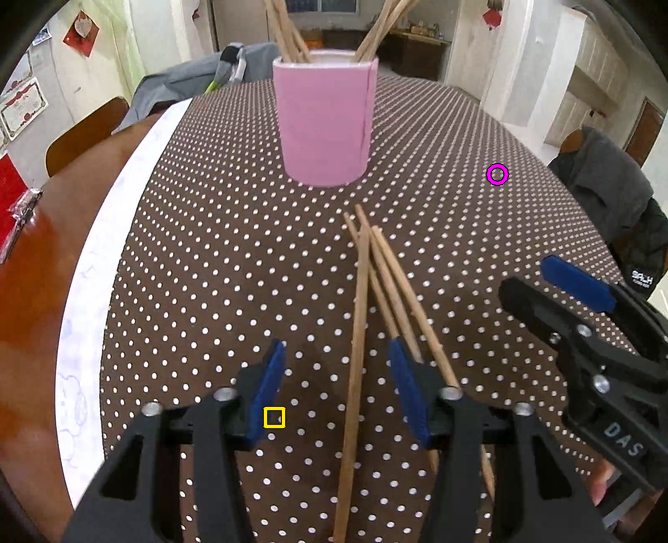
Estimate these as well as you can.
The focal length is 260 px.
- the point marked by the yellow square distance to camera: 120 millimeters.
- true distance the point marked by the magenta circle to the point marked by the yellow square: 323 millimeters.
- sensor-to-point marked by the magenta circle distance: 243 millimeters.
